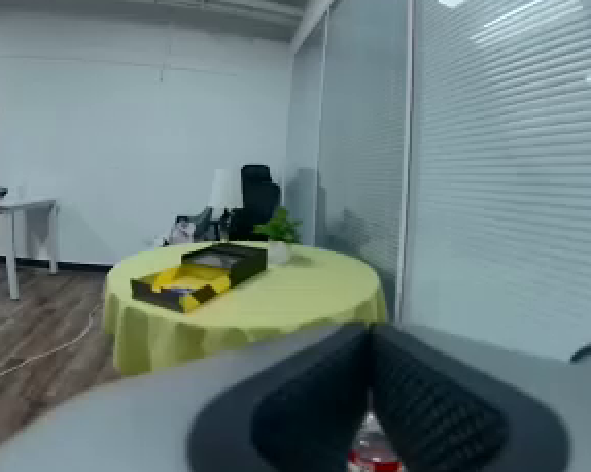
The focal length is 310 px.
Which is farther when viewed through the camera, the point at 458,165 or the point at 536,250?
the point at 458,165

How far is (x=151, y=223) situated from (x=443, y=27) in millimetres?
3176

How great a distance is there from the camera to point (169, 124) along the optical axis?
120.42 inches

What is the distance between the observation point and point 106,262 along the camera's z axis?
318.1 centimetres

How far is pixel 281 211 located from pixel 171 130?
230.9 cm

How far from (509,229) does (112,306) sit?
113.1 cm

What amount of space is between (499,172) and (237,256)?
36.31 inches

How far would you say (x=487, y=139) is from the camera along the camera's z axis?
0.707 m

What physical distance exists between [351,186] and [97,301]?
2.292 m

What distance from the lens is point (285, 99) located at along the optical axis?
10.660 feet

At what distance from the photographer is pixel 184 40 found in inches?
114.50

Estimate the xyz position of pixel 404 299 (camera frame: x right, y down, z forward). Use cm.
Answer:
(40.3, 25.3, 113.8)

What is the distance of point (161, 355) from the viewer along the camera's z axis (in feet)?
2.625

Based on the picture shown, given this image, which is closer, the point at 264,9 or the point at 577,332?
the point at 577,332

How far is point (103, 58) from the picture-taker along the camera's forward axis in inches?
108.95

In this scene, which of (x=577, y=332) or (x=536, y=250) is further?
(x=536, y=250)

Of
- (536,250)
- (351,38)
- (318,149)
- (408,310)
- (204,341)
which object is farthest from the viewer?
(318,149)

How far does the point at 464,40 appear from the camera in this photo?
0.723 metres

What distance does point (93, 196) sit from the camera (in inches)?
119.29

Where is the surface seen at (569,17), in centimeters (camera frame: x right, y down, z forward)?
(58.9, -45.6, 39.7)

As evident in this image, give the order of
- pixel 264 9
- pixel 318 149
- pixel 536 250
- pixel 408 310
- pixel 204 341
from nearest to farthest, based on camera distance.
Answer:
pixel 536 250 < pixel 204 341 < pixel 408 310 < pixel 318 149 < pixel 264 9

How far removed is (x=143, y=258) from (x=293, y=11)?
2720 millimetres

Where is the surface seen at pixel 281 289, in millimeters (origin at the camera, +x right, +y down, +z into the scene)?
(-48, 176, 1043)
